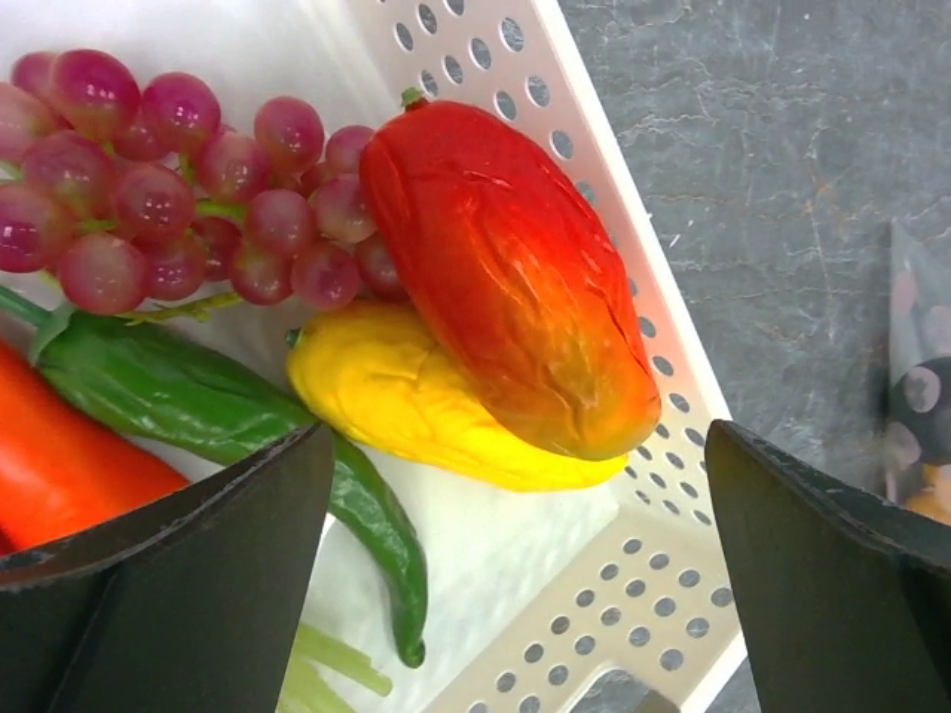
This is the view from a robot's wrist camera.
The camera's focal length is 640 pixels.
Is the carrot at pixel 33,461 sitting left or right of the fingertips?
Left.
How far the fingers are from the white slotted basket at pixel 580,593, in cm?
The gap is 13.7 cm.
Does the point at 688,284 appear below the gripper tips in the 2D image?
No.
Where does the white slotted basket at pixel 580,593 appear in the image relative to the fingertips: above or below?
The white slotted basket at pixel 580,593 appears below the fingertips in the image.
